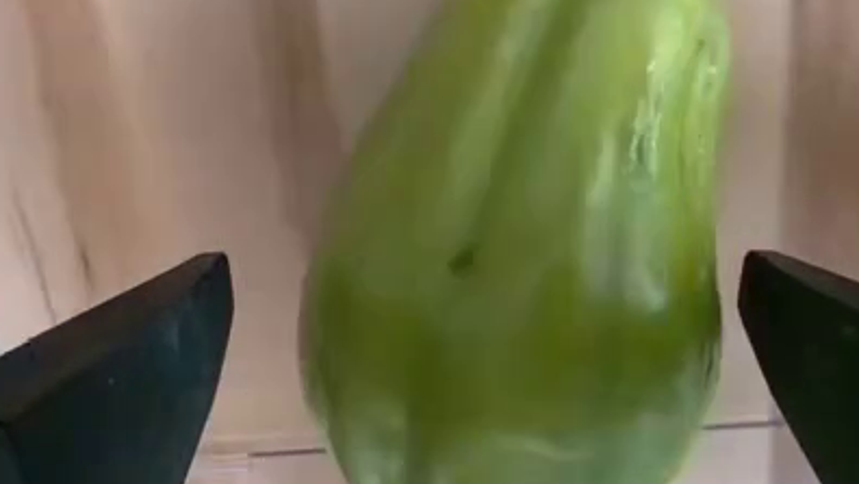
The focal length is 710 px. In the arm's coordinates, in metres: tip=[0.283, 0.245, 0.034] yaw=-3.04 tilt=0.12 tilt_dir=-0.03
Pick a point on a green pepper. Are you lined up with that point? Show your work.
Green pepper: pixel (519, 205)
Spot straight below the gripper: (501, 284)
Offset right in the picture ≈ 0.002 m
Offset up in the picture ≈ 0.019 m
Picture right, in the arm's axes = (cos(yaw), sin(yaw)) = (cos(-3.04), sin(-3.04)) = (-0.995, -0.101)
Picture up, in the arm's axes = (-sin(yaw), cos(yaw)) = (0.101, -0.995)
Move = offset right × picture right + offset up × picture up = 0.002 × (-0.995, -0.101) + 0.019 × (0.101, -0.995) = (0.000, -0.019) m
Goal = tip + move = (0.283, 0.245) + (0.000, -0.019) = (0.283, 0.226) m
Distance to move = √(0.000² + (-0.019)²) = 0.019 m
Lined up (within 0.02 m)? 0.019 < 0.02, so yes
